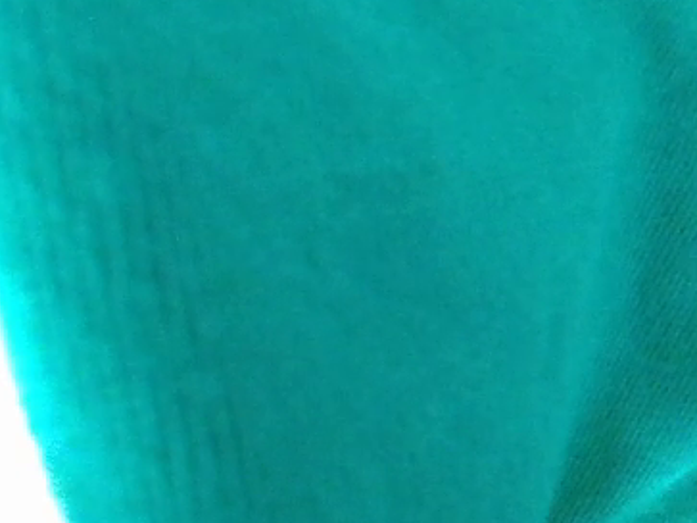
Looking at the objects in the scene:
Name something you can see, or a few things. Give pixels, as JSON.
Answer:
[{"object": "green t-shirt", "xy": [375, 266]}]

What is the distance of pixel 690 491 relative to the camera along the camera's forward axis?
0.386ft

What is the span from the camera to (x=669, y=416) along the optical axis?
0.103m

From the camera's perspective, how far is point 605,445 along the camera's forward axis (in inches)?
4.07

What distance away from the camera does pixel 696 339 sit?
104mm
